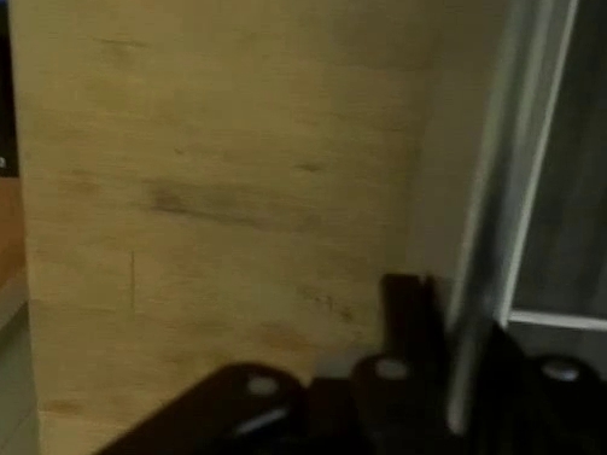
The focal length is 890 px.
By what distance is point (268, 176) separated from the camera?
26.9cm

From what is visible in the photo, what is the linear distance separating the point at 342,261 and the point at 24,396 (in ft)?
2.36

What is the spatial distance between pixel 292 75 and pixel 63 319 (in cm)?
11.6

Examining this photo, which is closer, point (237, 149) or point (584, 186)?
point (584, 186)

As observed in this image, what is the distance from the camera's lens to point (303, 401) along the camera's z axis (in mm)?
124

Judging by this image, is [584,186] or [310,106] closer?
[584,186]

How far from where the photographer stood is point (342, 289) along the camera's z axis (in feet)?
0.92

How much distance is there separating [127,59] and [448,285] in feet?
0.48

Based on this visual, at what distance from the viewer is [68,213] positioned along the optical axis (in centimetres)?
28.1

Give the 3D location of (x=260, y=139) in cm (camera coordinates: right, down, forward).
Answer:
(-1.3, -2.6, 26.5)

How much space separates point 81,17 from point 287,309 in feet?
0.36

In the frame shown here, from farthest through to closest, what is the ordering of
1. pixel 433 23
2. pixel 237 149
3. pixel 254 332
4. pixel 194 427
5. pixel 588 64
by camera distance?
1. pixel 254 332
2. pixel 237 149
3. pixel 433 23
4. pixel 588 64
5. pixel 194 427

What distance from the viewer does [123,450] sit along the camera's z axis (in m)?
0.10

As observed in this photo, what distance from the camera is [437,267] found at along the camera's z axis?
0.535 feet

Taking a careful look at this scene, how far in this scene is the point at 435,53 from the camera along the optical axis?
0.817 feet

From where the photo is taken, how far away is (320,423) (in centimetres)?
12.3

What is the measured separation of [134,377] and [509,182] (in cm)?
20.0

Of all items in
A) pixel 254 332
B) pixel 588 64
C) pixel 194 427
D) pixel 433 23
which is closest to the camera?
pixel 194 427

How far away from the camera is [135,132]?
26.9 cm

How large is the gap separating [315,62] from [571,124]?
0.256 ft

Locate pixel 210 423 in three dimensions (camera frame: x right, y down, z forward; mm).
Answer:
(-12, 25, 111)

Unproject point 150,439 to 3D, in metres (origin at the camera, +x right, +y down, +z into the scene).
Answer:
(-0.019, 0.026, 0.108)

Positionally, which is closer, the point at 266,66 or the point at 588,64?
the point at 588,64
